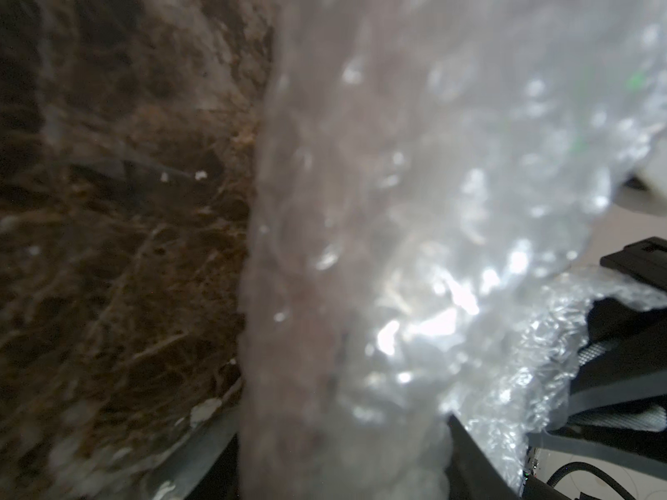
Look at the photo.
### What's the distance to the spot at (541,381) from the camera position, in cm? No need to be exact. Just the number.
10

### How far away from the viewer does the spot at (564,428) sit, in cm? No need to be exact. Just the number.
11

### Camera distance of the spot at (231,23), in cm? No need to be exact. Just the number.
9

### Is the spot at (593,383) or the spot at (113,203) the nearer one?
spot at (113,203)

